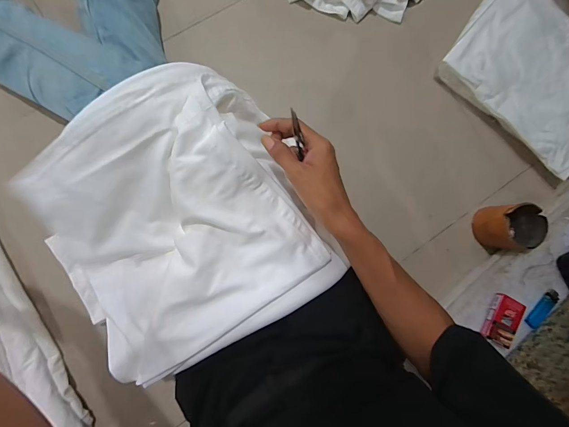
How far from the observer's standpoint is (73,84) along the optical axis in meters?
0.46

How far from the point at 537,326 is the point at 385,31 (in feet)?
2.12

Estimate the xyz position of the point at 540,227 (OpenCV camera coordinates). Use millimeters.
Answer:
(467, 26, 553)

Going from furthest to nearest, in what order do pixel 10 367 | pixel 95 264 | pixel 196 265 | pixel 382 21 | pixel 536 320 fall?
pixel 382 21, pixel 536 320, pixel 10 367, pixel 95 264, pixel 196 265

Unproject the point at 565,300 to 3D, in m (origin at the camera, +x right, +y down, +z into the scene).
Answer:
(0.528, 0.164, 0.566)

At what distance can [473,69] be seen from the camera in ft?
1.99

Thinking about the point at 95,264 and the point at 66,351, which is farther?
the point at 66,351

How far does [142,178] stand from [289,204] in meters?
0.18

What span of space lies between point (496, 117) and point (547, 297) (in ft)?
1.19

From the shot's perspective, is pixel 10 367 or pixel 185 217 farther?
pixel 10 367

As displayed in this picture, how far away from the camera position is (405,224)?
628 millimetres

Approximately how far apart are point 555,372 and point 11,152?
1.03 metres

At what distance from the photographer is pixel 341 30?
25.16 inches

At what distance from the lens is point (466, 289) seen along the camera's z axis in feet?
1.84

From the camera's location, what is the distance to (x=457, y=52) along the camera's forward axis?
0.60m

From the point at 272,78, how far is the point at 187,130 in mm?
321

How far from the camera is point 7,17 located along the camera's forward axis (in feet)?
1.63

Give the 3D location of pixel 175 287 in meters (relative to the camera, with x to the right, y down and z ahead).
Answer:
(-0.132, 0.090, 0.397)

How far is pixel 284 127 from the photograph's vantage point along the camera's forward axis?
1.242 ft

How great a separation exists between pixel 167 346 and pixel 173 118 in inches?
10.78

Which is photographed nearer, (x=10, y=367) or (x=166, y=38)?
(x=10, y=367)

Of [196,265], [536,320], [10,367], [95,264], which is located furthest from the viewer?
[536,320]

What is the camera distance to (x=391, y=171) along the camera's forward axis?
0.63 m
